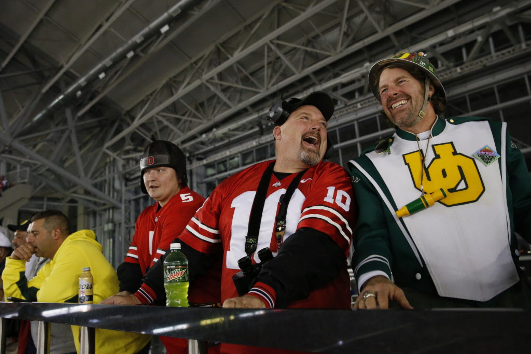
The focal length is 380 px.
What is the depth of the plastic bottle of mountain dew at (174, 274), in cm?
164.8
